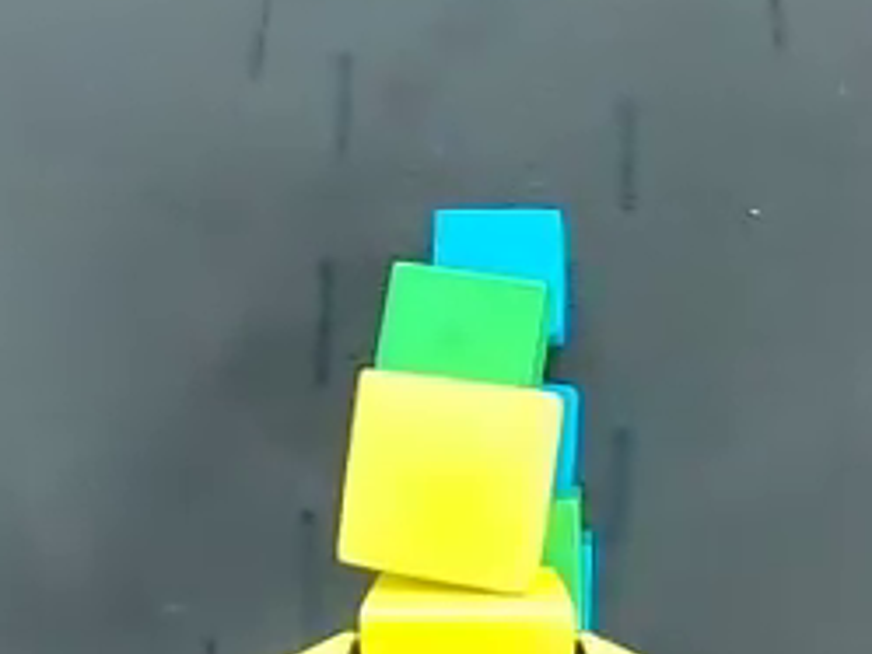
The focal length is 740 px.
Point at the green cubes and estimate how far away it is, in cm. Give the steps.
Pixel: (467, 327)
Edges: (383, 314), (547, 335)
Apparent span = sqrt((547 - 383)**2 + (335 - 314)**2) = 165 px
Real span ~ 3.1 cm
Depth = focal length * real span / apparent span = 740 * 3.1 / 165 = 13.9 cm
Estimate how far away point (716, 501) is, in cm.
18.4
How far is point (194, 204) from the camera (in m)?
0.217
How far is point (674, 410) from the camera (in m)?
0.188
